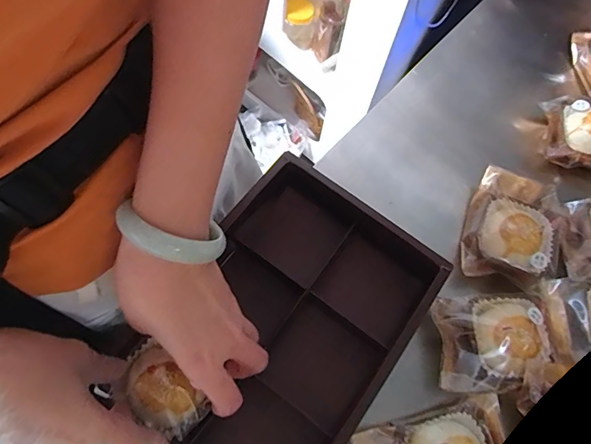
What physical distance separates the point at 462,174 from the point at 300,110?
0.540 meters

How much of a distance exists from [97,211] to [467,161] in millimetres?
998

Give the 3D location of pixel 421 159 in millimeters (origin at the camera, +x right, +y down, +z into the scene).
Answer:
(330, -163, 1148)

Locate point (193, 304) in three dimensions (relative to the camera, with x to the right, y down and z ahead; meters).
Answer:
(-0.061, 0.049, 0.260)

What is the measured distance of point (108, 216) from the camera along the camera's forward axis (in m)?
0.257

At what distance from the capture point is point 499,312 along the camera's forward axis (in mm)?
375

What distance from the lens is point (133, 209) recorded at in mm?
244

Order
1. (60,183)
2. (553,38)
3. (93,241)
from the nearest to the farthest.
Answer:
(60,183) < (93,241) < (553,38)

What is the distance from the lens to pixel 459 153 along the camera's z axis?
3.567 ft

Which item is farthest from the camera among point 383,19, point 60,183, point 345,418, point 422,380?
point 383,19

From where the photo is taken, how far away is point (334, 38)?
1020 millimetres

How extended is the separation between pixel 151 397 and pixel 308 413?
11.7 cm

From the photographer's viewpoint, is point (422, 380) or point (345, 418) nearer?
point (345, 418)

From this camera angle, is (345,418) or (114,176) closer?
(114,176)

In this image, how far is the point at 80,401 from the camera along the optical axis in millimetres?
245

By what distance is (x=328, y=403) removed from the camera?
344 mm

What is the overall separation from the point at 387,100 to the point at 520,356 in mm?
926

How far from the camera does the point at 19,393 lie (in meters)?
0.231

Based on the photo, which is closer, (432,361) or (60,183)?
(60,183)

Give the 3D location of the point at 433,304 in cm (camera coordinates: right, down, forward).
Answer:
(12.3, 7.3, 38.9)

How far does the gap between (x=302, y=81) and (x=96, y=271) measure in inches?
37.48

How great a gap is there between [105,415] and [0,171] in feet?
0.478

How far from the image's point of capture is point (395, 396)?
40.3 centimetres
